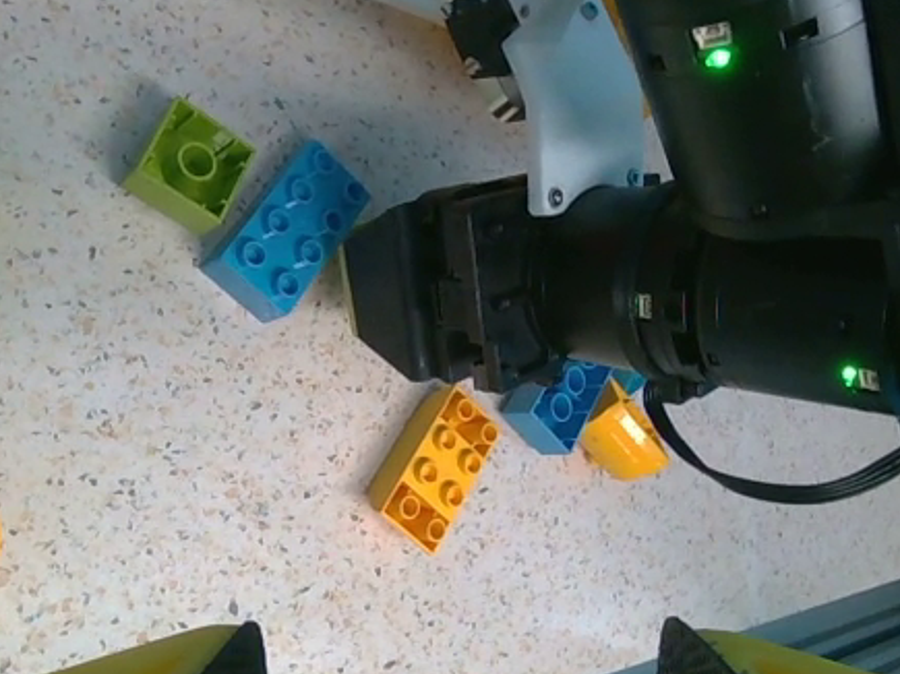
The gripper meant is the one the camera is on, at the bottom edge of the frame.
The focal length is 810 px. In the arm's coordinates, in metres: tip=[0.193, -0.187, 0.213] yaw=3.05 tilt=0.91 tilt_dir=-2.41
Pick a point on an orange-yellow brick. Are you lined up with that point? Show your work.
Orange-yellow brick: pixel (437, 468)
Where the gripper would land, going straight down: (35, 553)
Gap right in the image ≈ 0.139 m
Gap up in the image ≈ 0.030 m
Image right, in the arm's axes = (cos(yaw), sin(yaw)) = (cos(3.05), sin(3.05)) = (-0.996, 0.091)
Image up, in the arm's axes = (-sin(yaw), cos(yaw)) = (-0.091, -0.996)
Move = gap right * image right + gap up * image up = 0.139 * (-0.996, 0.091) + 0.030 * (-0.091, -0.996) = (-0.141, -0.017) m
New position = tip + move = (0.193, -0.187) + (-0.141, -0.017) = (0.052, -0.204) m
Distance to move = sqrt((-0.141)^2 + (-0.017)^2) = 0.142 m
Lined up (within 0.02 m)? 0.142 >= 0.02, so no
